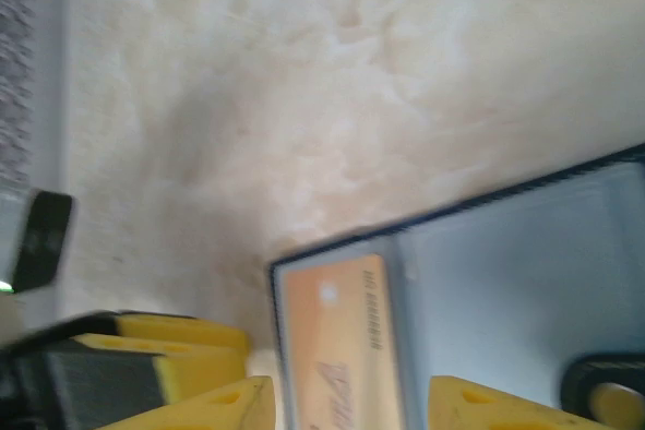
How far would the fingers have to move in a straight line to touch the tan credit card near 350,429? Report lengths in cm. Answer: 6.5
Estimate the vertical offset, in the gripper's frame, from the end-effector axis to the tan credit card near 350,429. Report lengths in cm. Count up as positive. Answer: -5.4
